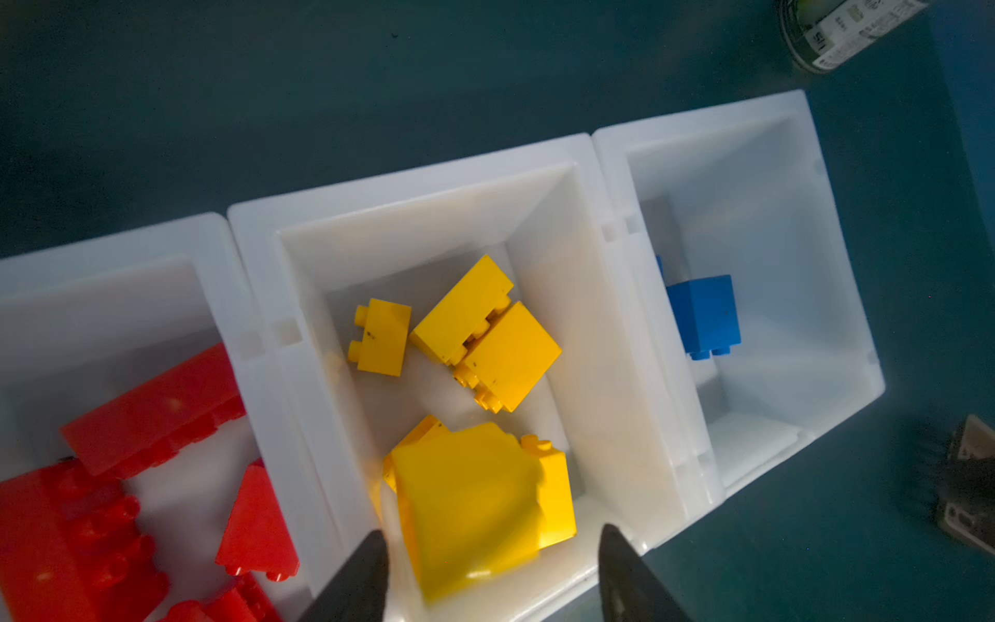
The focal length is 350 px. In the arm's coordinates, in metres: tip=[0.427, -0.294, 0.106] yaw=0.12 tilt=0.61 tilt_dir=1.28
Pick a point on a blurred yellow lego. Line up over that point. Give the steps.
Blurred yellow lego: at (467, 506)
Where the gripper would land: (463, 501)
Gap right in the picture ≈ 0.002 m
Gap up in the picture ≈ -0.002 m
Picture right, in the arm's axes = (cos(yaw), sin(yaw)) = (cos(0.12), sin(0.12)) = (0.993, 0.120)
Picture up, in the arm's axes = (-sin(yaw), cos(yaw)) = (-0.120, 0.993)
Move = gap right × picture right + gap up × picture up = 0.002 × (0.993, 0.120) + (-0.002) × (-0.120, 0.993) = (0.002, -0.002) m
New position = tip + move = (0.427, -0.294) + (0.002, -0.002) = (0.429, -0.296) m
Length of the move = √(0.002² + (-0.002)²) = 0.003 m
Already lined up (within 0.02 m)? 0.003 < 0.02, so yes
